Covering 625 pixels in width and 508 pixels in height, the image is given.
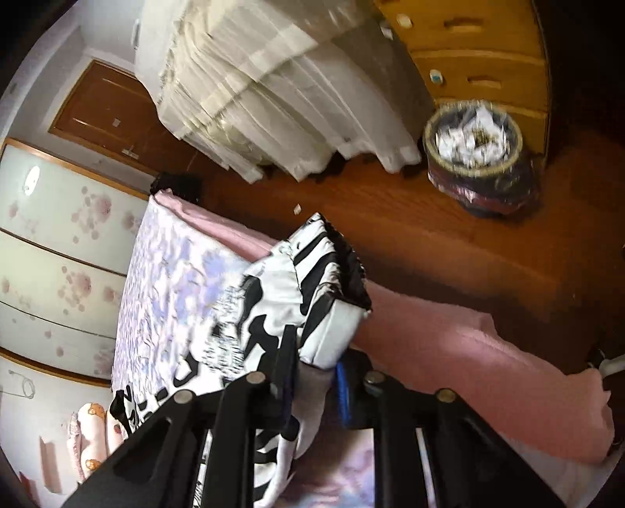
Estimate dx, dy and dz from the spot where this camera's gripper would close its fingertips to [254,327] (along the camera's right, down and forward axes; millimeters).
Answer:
(-38, 0, 15)

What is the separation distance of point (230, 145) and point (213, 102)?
0.333 metres

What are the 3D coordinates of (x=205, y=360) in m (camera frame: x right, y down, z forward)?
(-0.107, 0.091, 0.208)

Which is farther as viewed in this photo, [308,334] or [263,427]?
[308,334]

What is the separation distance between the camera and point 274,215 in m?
1.174

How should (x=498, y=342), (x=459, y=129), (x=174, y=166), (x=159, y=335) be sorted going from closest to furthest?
(x=498, y=342), (x=159, y=335), (x=459, y=129), (x=174, y=166)

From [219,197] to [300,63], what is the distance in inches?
58.82

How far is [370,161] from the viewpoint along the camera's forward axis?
85.2 cm

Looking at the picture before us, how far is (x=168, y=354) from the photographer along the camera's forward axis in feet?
1.003

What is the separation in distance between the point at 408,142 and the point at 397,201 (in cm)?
21.0

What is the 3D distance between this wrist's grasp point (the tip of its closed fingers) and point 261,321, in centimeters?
3.5

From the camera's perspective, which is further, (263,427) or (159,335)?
(159,335)

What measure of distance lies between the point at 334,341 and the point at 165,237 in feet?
1.545

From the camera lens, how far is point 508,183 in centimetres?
33.1

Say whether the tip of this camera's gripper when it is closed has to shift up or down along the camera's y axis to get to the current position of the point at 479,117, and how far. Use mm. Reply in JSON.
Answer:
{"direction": "up", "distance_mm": 387}

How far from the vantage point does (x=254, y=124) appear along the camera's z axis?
72.1 centimetres

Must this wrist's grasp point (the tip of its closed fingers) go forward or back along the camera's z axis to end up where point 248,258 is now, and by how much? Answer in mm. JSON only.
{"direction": "forward", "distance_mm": 133}

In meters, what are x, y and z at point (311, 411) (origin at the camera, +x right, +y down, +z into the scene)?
(-0.001, 0.067, 0.098)

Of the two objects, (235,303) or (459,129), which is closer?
(235,303)

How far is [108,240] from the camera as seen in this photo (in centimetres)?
147.7

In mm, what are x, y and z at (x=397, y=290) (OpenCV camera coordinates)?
(246, 67, 675)

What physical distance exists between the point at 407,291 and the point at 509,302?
0.301 metres

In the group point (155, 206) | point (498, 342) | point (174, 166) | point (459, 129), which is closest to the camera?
point (498, 342)

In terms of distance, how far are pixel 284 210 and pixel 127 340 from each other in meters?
0.954

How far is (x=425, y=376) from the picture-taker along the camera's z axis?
124 mm

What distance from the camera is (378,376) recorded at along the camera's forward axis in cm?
7.6

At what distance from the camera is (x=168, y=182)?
187.6 centimetres
